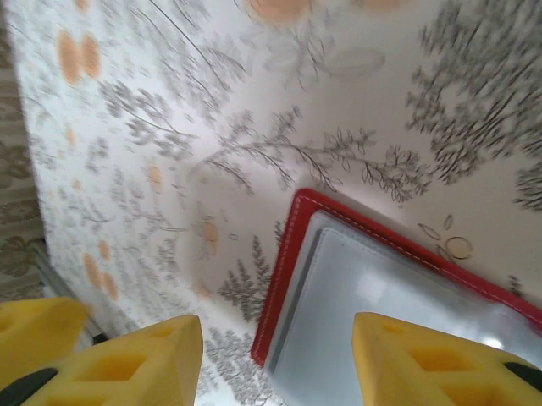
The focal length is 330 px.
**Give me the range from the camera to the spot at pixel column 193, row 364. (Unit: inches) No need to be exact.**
Approximately 3 inches.

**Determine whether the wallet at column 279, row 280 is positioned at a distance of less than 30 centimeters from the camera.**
Yep

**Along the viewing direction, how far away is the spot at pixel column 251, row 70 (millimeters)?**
140 millimeters from the camera.

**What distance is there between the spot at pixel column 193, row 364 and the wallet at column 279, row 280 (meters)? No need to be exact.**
It's about 0.08 meters.

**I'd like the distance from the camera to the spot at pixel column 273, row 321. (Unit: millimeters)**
Approximately 168 millimeters.

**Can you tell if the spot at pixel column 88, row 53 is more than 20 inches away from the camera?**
Nope

